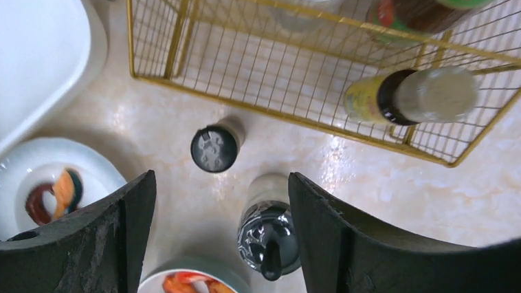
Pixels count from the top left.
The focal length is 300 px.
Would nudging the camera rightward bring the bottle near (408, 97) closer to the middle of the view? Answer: yes
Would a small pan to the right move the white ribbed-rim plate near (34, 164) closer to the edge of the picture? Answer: yes
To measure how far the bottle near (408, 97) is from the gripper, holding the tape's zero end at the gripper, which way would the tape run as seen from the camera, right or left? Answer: right
